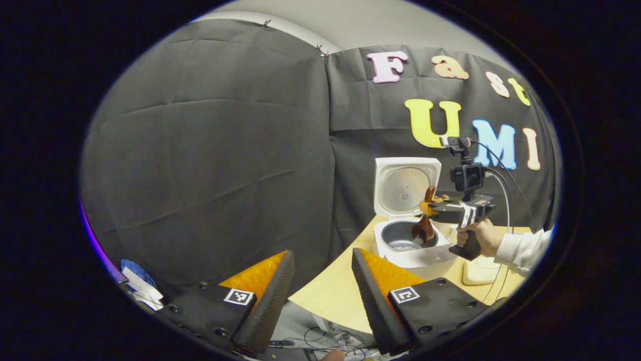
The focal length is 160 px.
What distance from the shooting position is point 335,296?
382 mm

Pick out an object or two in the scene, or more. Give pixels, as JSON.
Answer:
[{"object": "white sleeve", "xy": [522, 246]}]

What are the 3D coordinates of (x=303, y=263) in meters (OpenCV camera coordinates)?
(-0.112, 0.617, 0.927)

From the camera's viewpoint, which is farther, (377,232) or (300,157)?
(300,157)

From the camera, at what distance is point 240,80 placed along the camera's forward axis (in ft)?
1.761

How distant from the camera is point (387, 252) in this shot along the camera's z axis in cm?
40.0

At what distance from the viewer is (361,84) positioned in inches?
36.53

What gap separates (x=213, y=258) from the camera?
0.490 meters

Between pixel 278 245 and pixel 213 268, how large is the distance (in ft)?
1.259

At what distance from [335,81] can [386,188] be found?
3.320ft

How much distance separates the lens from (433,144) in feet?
2.512

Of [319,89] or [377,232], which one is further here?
[319,89]

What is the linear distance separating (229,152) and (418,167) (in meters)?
0.716

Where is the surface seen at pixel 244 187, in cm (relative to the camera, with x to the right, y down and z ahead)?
(-32.3, 3.1, 63.1)

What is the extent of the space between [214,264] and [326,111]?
3.960ft

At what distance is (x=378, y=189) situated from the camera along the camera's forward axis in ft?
1.820

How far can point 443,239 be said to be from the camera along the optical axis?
1.300 ft
